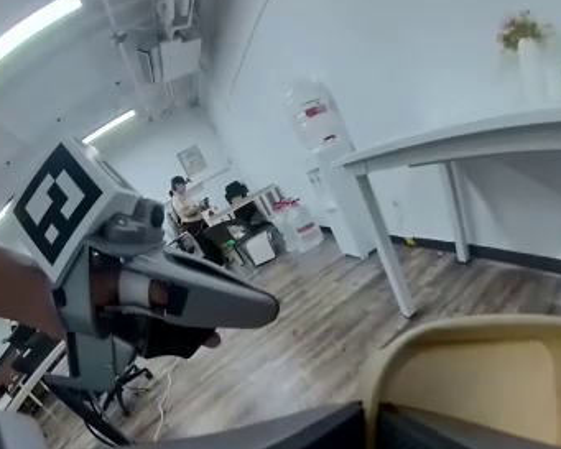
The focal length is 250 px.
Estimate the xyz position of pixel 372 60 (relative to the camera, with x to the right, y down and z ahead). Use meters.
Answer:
(0.415, -0.907, 1.207)

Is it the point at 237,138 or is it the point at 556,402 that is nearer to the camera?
the point at 556,402

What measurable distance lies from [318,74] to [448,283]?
1.615 m

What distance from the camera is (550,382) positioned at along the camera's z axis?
0.071 meters

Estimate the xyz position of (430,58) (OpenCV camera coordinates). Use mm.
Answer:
(573, -775, 897)

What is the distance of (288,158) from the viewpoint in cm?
282.2

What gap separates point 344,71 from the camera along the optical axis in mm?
1442

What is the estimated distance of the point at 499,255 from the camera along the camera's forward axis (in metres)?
0.914

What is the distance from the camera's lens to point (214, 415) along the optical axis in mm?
1108

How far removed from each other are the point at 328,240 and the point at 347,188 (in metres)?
0.972

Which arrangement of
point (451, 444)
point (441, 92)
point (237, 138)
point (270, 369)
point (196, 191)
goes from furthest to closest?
point (196, 191)
point (237, 138)
point (270, 369)
point (441, 92)
point (451, 444)

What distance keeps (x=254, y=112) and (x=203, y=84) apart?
2203 millimetres

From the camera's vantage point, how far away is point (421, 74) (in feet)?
3.199

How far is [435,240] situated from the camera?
4.381 feet

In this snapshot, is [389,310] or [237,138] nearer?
[389,310]

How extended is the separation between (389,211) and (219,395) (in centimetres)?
159.7

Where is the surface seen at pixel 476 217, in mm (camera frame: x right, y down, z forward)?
(952, -79, 989)

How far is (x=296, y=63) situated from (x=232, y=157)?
11.756 feet

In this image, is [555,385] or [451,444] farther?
[555,385]

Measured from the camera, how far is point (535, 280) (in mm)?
680

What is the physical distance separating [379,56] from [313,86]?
1.956 ft

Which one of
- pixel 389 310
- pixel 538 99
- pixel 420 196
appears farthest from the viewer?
pixel 420 196

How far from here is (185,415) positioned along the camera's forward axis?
1238 mm
